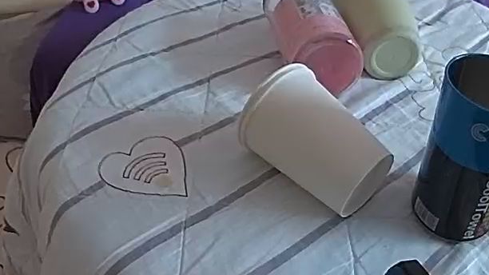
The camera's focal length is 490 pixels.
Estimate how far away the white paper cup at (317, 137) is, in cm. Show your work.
Real size ≈ 6.0 cm
Endpoints: (289, 177), (341, 104)
Apparent size = √((341 - 289)² + (177 - 104)²) = 90 px
Distance from the camera = focal length × real size / apparent size = 490 × 6.0 / 90 = 32.7 cm
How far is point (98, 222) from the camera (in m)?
0.330
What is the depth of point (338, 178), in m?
0.293
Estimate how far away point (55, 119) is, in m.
0.428
